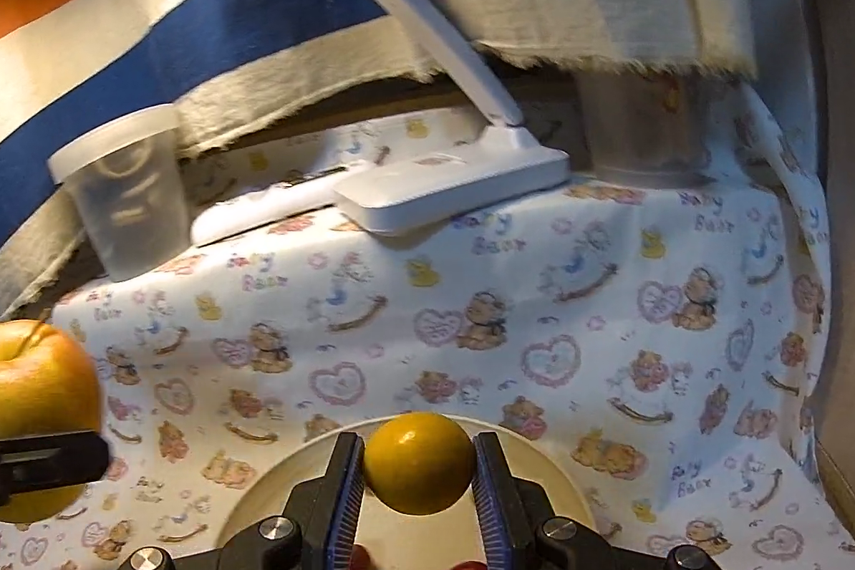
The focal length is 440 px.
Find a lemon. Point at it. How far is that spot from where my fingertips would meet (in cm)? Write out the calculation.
Where the fingertips would meet: at (421, 452), depth ≈ 12.9 cm
Lemon: at (419, 457), depth ≈ 10.6 cm
Ahead = object depth - fingertip depth = 10.6 - 12.9 = -2.3 cm
Right of the fingertips ≈ -0.1 cm
Down from the fingertips ≈ -0.5 cm
Straight-line distance = sqrt(ahead^2 + right^2 + down^2) = sqrt((-2.3)^2 + (-0.1)^2 + (-0.5)^2) = 2.4 cm
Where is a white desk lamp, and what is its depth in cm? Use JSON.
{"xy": [507, 163], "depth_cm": 22.1}
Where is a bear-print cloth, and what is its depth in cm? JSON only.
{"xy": [646, 334], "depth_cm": 23.1}
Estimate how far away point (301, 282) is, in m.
0.237
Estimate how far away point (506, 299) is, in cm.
23.7
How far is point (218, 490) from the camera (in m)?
0.270
